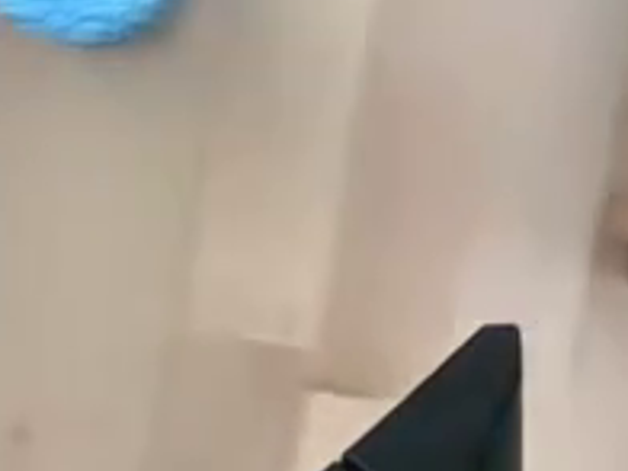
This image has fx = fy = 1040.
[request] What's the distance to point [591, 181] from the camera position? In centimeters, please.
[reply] about 36.5 cm
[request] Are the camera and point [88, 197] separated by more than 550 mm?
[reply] nope
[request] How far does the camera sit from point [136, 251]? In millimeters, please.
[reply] about 379 mm
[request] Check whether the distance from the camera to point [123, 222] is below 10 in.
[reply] nope
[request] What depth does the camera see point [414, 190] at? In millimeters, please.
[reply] about 370 mm
